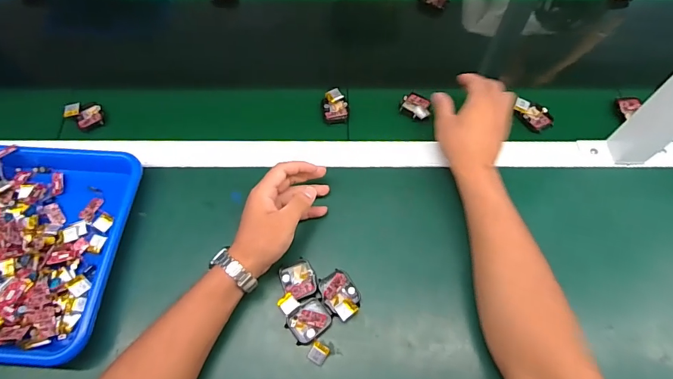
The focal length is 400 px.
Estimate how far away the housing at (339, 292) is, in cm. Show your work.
Endpoints: (327, 276), (354, 315)
Actual span ~ 5.4 cm
Apparent span = sqrt((354 - 327)**2 + (315 - 276)**2) = 47 px
Depth = focal length * actual span / apparent span = 400 * 5.4 / 47 = 46.0 cm
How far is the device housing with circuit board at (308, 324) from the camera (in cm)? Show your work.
Endpoints: (292, 334), (326, 308)
Actual span ~ 4.8 cm
Apparent span = sqrt((326 - 292)**2 + (334 - 308)**2) = 43 px
Depth = focal length * actual span / apparent span = 400 * 4.8 / 43 = 44.7 cm
